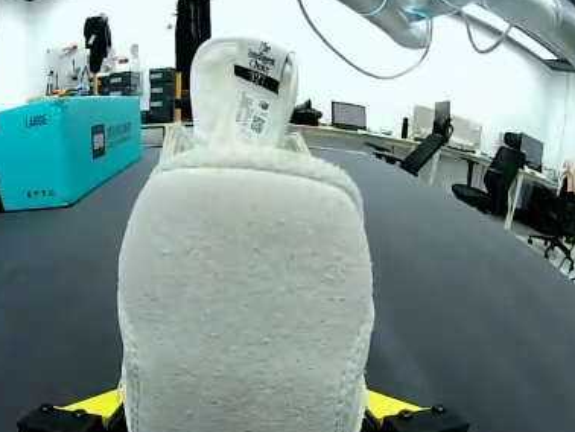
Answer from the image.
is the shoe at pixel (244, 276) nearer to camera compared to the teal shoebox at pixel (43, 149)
yes
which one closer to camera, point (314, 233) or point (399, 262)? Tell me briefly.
It looks like point (314, 233) is nearer.
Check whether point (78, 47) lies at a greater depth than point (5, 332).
yes
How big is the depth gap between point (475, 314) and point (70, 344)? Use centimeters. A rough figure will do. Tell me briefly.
Roughly 8 cm farther from the camera.
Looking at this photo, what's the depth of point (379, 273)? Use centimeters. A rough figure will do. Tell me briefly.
Depth: 27 cm.
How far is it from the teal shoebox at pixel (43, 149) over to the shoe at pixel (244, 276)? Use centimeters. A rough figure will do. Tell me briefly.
About 44 cm.
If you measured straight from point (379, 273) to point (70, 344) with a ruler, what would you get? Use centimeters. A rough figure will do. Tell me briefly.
It's about 25 cm.
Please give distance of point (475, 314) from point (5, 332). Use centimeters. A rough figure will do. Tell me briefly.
Straight line: 35 cm.
